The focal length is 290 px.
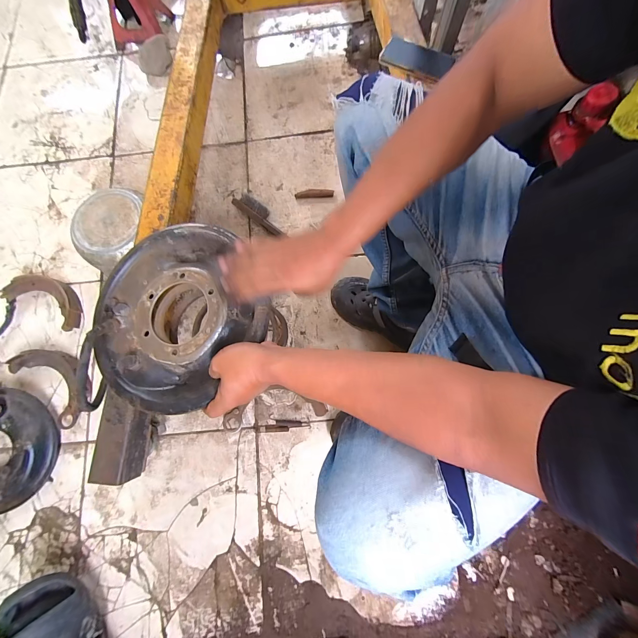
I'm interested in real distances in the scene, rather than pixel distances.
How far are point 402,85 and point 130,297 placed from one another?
0.502 metres

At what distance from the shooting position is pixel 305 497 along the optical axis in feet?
2.049

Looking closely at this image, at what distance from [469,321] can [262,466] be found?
1.791 feet

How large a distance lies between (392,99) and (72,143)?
0.975m

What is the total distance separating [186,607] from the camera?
582 millimetres

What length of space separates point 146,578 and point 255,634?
0.823 feet

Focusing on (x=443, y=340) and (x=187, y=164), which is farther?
(x=187, y=164)

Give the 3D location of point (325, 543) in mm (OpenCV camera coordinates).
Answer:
(6, 198, 251)

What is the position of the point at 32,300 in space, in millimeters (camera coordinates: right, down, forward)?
(-740, -49, 736)

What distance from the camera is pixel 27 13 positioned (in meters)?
0.955

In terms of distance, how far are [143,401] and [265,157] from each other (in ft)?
2.437

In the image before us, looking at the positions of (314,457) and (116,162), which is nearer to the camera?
(314,457)

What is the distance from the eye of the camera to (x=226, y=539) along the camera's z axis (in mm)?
612

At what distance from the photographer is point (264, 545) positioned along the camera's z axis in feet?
2.005

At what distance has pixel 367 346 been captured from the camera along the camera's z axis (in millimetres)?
683

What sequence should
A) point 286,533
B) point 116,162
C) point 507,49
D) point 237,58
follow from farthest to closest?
point 237,58 > point 116,162 > point 286,533 > point 507,49

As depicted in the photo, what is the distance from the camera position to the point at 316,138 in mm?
843

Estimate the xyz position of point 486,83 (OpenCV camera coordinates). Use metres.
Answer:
(0.145, -0.205, 0.248)

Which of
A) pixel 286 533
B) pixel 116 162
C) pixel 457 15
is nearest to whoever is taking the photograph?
pixel 286 533

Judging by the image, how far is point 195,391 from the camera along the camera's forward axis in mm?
379

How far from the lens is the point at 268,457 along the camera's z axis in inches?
25.44

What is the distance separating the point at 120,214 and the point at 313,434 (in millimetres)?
673

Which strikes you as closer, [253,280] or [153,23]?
[253,280]
